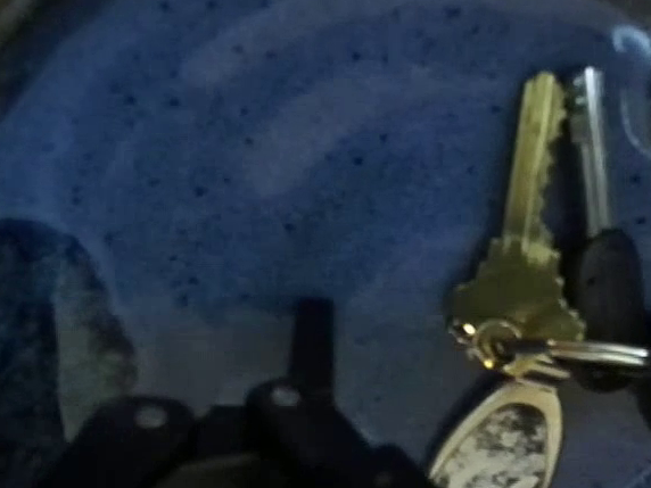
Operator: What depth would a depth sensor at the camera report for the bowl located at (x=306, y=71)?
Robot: About 136 mm
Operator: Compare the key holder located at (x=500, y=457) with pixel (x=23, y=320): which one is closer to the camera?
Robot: Pixel (x=23, y=320)
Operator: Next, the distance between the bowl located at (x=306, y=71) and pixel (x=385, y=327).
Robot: About 55 mm
